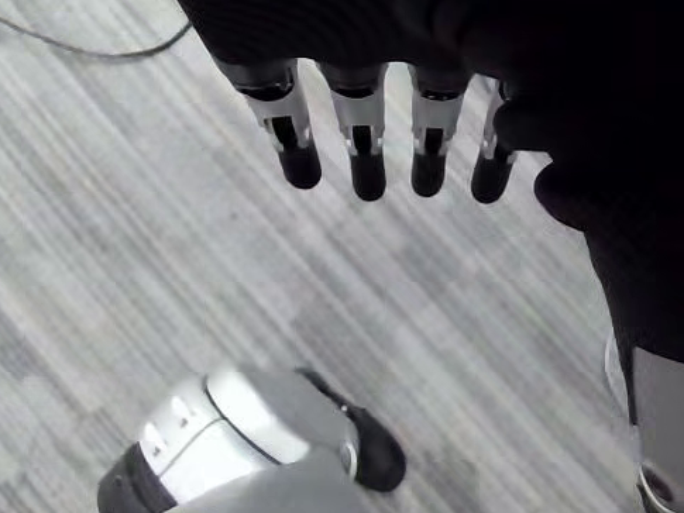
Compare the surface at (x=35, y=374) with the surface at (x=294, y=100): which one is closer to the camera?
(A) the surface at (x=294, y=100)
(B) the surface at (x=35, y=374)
A
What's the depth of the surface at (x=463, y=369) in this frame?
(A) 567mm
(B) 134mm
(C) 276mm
A
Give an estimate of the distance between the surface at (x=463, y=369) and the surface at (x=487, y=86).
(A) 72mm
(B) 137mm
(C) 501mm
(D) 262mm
C
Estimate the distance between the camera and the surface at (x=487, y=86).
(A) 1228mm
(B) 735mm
B
